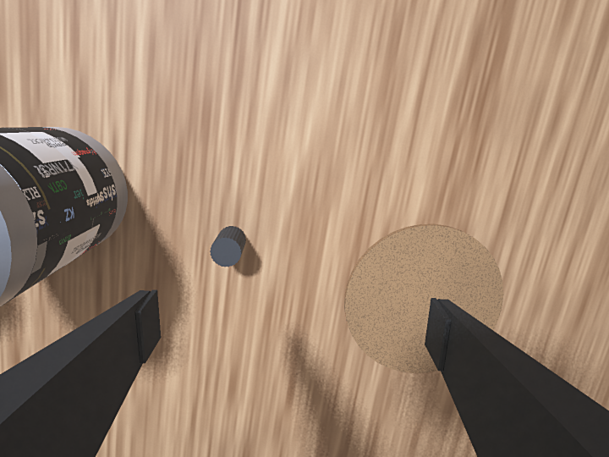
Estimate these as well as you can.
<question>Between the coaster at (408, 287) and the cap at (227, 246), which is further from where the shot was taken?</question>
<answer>The coaster, I'd say.</answer>
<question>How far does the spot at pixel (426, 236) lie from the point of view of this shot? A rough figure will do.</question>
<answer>About 10 inches from the camera.</answer>
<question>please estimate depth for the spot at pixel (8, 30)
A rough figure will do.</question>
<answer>About 8 inches.</answer>
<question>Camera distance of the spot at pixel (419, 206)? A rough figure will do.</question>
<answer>That's 10 inches.</answer>
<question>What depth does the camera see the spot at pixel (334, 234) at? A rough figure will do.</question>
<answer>It's 10 inches away.</answer>
